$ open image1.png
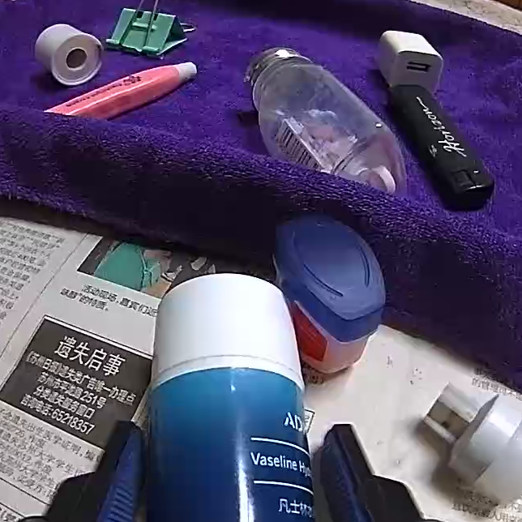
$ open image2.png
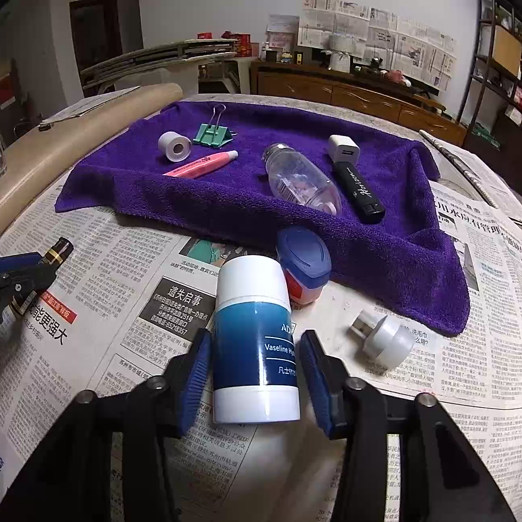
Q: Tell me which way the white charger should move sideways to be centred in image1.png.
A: Left
